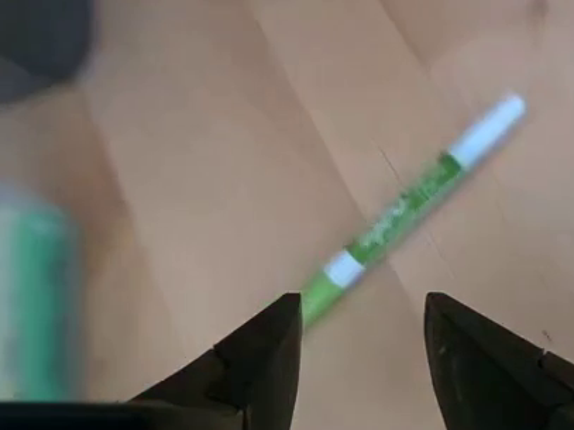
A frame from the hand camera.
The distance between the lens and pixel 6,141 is 26.2 cm.
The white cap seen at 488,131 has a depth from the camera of 15.9 cm.
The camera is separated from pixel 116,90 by 23.8 cm.
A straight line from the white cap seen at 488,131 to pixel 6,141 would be 24.7 cm long.
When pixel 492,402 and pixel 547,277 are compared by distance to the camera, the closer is pixel 492,402.
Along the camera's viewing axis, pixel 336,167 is 18.6 cm out.
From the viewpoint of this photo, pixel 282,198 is 19.3 cm away.
